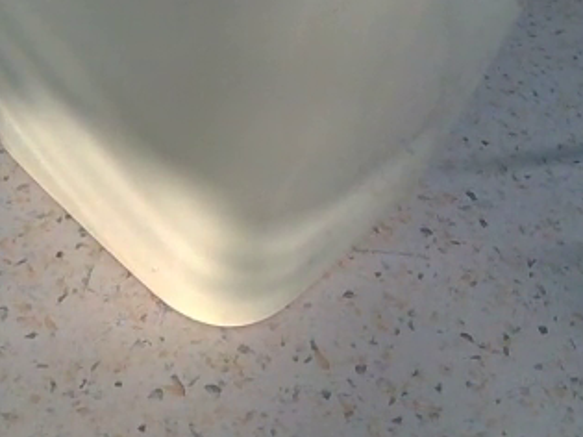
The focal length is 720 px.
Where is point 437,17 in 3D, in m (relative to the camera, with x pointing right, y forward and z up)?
(0.028, 0.139, 0.039)

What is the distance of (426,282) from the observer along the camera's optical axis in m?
0.227

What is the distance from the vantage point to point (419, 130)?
0.190m

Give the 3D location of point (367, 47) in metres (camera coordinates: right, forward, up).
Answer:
(0.013, 0.129, 0.031)

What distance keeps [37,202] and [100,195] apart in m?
0.034

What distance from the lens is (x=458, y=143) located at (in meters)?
0.272

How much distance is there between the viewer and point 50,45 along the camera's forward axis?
0.165 m

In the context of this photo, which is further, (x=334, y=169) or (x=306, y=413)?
(x=306, y=413)

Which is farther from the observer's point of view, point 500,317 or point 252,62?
point 500,317

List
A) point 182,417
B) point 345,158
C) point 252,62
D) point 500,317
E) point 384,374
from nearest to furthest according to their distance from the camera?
point 252,62 < point 345,158 < point 182,417 < point 384,374 < point 500,317

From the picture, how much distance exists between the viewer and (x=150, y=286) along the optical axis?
198mm

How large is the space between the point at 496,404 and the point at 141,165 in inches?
4.61

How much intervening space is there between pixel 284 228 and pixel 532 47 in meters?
0.207

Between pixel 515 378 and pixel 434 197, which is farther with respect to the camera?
pixel 434 197

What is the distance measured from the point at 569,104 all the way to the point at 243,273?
185 mm

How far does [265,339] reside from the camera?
0.660ft

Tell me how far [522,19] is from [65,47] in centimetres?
24.6

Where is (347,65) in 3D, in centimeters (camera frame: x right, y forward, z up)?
(1.0, 13.1, 2.8)

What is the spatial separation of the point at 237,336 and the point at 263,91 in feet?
0.289

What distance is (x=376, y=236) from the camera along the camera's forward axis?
0.770 ft

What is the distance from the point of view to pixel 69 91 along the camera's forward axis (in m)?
0.170

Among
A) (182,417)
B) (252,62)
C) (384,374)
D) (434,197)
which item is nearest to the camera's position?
(252,62)

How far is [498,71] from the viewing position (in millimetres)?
308
